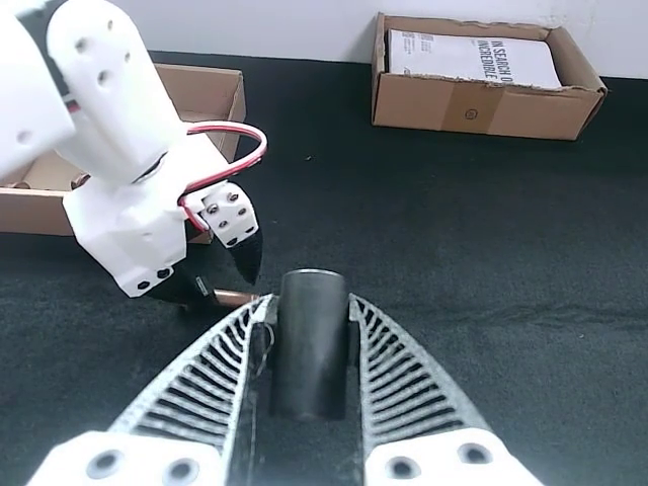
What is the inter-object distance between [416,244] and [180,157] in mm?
188

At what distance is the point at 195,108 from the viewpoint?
39.2cm

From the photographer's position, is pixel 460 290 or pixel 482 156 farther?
pixel 482 156

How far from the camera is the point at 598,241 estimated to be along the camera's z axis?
0.337 metres

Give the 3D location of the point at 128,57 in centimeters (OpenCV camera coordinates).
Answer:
(-6.8, -6.1, 15.0)

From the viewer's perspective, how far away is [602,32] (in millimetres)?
470

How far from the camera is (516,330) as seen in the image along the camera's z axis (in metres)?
0.284

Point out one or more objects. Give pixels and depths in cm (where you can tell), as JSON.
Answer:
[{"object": "dark sleeve", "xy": [310, 339], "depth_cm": 12.1}, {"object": "bolt", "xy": [235, 298]}]

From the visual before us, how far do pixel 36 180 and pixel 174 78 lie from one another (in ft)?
0.436

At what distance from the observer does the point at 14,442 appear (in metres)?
0.227

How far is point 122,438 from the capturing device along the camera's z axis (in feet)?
0.249

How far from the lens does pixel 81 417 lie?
237 mm

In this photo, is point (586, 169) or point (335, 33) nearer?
point (586, 169)

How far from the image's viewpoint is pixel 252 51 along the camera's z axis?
1.590ft

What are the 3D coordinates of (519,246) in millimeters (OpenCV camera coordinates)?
(132, 2, 329)

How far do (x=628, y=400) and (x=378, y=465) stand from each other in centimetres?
24.8

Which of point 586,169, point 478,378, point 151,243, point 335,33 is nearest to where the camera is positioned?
point 151,243

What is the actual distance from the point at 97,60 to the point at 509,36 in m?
0.436
